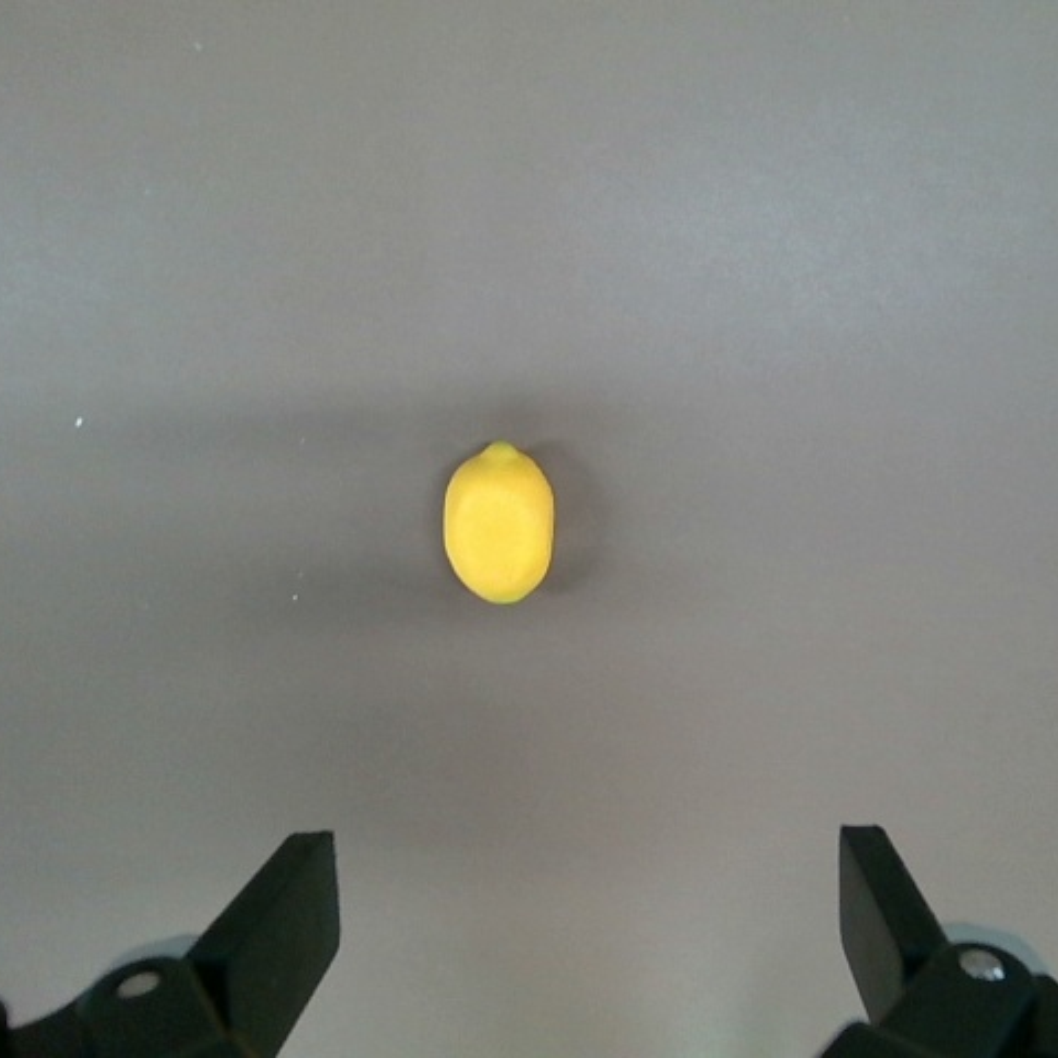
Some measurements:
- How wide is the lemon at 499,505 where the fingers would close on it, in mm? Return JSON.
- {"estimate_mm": 59}
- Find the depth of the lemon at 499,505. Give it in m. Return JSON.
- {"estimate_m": 0.467}
